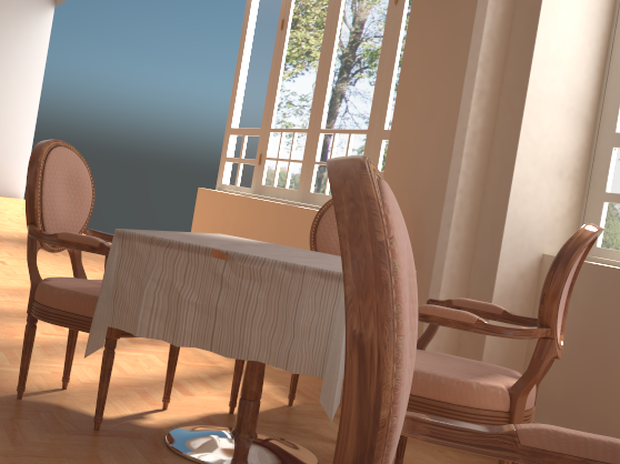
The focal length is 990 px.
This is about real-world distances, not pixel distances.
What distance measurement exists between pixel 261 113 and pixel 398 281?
641 centimetres

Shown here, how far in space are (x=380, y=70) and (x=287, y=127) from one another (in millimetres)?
1286

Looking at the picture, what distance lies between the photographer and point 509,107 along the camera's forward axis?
3.95m

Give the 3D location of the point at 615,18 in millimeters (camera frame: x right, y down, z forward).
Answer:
(1219, -858, 3993)

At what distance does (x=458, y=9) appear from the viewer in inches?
162

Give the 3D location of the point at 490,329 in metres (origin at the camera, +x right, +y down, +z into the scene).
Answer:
(0.50, 0.27, 2.79)

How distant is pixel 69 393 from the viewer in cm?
367

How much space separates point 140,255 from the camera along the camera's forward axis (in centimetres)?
300

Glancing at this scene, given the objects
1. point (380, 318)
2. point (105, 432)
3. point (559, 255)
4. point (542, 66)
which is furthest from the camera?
point (542, 66)

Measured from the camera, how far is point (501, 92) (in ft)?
13.2

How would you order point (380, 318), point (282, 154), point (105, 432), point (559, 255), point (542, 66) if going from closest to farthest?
point (380, 318), point (559, 255), point (105, 432), point (542, 66), point (282, 154)

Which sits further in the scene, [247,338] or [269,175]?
[269,175]

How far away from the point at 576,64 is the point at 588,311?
988 mm

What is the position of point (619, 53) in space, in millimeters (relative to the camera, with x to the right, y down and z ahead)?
(1220, -706, 3944)

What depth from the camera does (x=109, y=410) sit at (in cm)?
353

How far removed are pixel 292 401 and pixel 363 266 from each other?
3245mm

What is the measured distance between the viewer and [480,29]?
157 inches

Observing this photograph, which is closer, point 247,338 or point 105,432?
point 247,338

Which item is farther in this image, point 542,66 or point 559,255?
point 542,66

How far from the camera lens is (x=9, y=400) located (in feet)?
11.2

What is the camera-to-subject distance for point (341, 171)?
1.05 metres

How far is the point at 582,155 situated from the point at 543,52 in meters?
0.45

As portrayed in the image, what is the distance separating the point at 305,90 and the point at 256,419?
3735 millimetres
